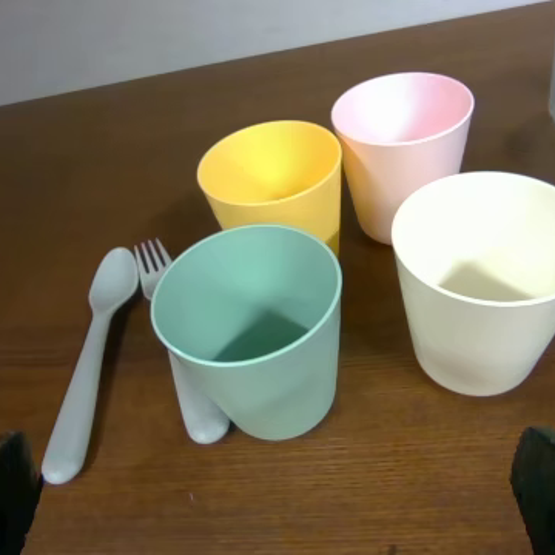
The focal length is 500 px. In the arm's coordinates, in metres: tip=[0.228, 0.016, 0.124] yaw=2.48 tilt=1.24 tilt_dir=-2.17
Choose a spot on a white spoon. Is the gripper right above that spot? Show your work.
White spoon: pixel (116, 278)
Spot straight below the gripper: below the picture
Offset right in the picture ≈ -0.134 m
Offset up in the picture ≈ 0.191 m
Picture right, in the arm's axes = (cos(yaw), sin(yaw)) = (cos(2.48), sin(2.48)) = (-0.789, 0.614)
Picture up, in the arm's axes = (-sin(yaw), cos(yaw)) = (-0.614, -0.789)
Move = offset right · picture right + offset up · picture up = -0.134 · (-0.789, 0.614) + 0.191 · (-0.614, -0.789) = (-0.012, -0.233) m
Goal = tip + move = (0.228, 0.016) + (-0.012, -0.233) = (0.216, -0.217) m
Distance to move = √((-0.012)² + (-0.233)²) = 0.233 m
Lined up (within 0.02 m)? 0.233 ≥ 0.02, so no
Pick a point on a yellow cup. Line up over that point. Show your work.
Yellow cup: pixel (270, 167)
Spot straight below the gripper: below the picture
Offset right in the picture ≈ -0.020 m
Offset up in the picture ≈ 0.214 m
Picture right, in the arm's axes = (cos(yaw), sin(yaw)) = (cos(2.48), sin(2.48)) = (-0.789, 0.614)
Picture up, in the arm's axes = (-sin(yaw), cos(yaw)) = (-0.614, -0.789)
Move = offset right · picture right + offset up · picture up = -0.020 · (-0.789, 0.614) + 0.214 · (-0.614, -0.789) = (-0.116, -0.181) m
Goal = tip + move = (0.228, 0.016) + (-0.116, -0.181) = (0.112, -0.165) m
Distance to move = √((-0.116)² + (-0.181)²) = 0.215 m
Lined up to begin with (within 0.02 m)? 0.215 ≥ 0.02, so no
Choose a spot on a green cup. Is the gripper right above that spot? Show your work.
Green cup: pixel (245, 299)
Spot straight below the gripper: below the picture
Offset right in the picture ≈ -0.034 m
Offset up in the picture ≈ 0.125 m
Picture right, in the arm's axes = (cos(yaw), sin(yaw)) = (cos(2.48), sin(2.48)) = (-0.789, 0.614)
Picture up, in the arm's axes = (-sin(yaw), cos(yaw)) = (-0.614, -0.789)
Move = offset right · picture right + offset up · picture up = -0.034 · (-0.789, 0.614) + 0.125 · (-0.614, -0.789) = (-0.050, -0.120) m
Goal = tip + move = (0.228, 0.016) + (-0.050, -0.120) = (0.178, -0.104) m
Distance to move = √((-0.050)² + (-0.120)²) = 0.130 m
Lined up (within 0.02 m)? 0.130 ≥ 0.02, so no
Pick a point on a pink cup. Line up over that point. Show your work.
Pink cup: pixel (400, 114)
Spot straight below the gripper: below the picture
Offset right in the picture ≈ 0.061 m
Offset up in the picture ≈ 0.247 m
Picture right, in the arm's axes = (cos(yaw), sin(yaw)) = (cos(2.48), sin(2.48)) = (-0.789, 0.614)
Picture up, in the arm's axes = (-sin(yaw), cos(yaw)) = (-0.614, -0.789)
Move = offset right · picture right + offset up · picture up = 0.061 · (-0.789, 0.614) + 0.247 · (-0.614, -0.789) = (-0.200, -0.157) m
Goal = tip + move = (0.228, 0.016) + (-0.200, -0.157) = (0.028, -0.141) m
Distance to move = √((-0.200)² + (-0.157)²) = 0.254 m
Lined up to begin with (within 0.02 m)? 0.254 ≥ 0.02, so no
